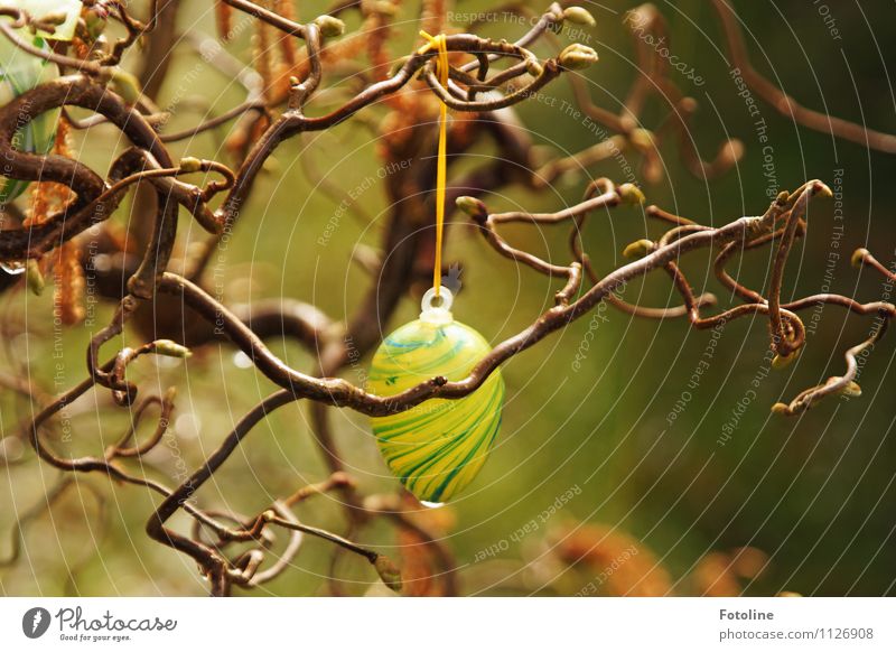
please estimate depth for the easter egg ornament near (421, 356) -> 45.7 cm
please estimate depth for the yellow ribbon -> 46.9 cm
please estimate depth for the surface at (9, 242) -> 43.4 cm
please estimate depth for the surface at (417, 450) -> 46.2 cm
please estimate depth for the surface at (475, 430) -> 46.4 cm
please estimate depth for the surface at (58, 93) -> 42.8 cm
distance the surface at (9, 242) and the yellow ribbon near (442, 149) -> 13.6 cm
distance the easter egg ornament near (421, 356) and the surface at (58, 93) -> 13.3 cm
